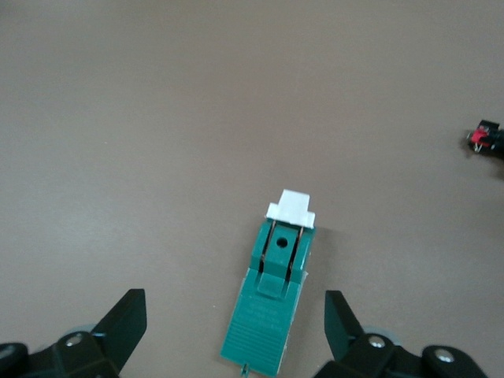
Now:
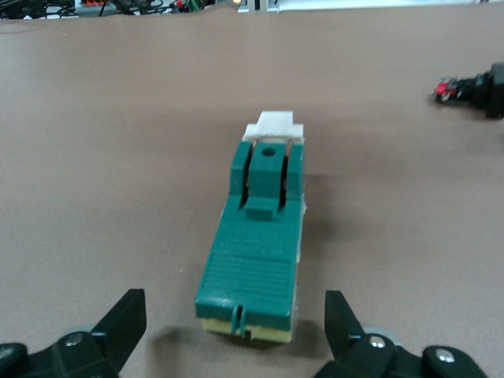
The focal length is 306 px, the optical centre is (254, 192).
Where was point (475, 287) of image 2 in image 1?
hidden
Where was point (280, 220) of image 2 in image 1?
[282, 300]
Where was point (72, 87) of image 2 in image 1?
[121, 71]
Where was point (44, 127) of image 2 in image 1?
[103, 129]
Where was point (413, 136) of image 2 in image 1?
[427, 193]
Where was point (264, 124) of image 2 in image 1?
[284, 206]
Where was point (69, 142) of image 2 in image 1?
[126, 152]
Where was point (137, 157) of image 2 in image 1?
[181, 181]
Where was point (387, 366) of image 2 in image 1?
on the gripper
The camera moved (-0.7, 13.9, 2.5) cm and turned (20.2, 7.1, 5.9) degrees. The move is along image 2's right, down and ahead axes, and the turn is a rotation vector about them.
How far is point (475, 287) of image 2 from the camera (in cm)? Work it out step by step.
Match in image 1: hidden, so can't triangulate
Depth by eye ≈ 16.3 cm
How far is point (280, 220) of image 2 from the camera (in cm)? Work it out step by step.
Match in image 1: (282, 300)
Lens distortion: small
Without the rotation = (282, 300) rotated by (-20.2, -7.1, -5.9) degrees = (265, 441)
Disparity in y = 441 - 220 = 221 px
Pixels from centre = 441 - 192 = 249 px
Depth = (focal length * move down - pixels from centre * move ahead) / disparity = (306 * 13.9 - 249 * 2.5) / 221 = (4253.4 - 622.5) / 221 = 3630.9 / 221 = 16.4 cm
